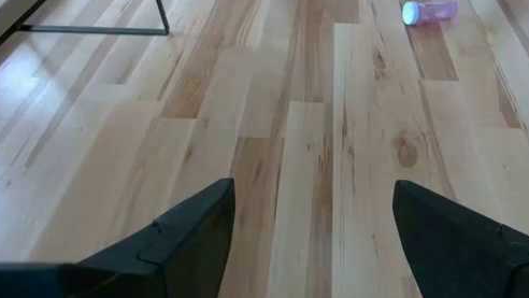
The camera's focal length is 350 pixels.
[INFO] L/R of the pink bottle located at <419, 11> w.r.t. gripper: right
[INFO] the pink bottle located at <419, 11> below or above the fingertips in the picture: above
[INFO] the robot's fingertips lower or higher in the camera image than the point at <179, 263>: higher
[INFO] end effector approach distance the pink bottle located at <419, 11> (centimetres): 34.8
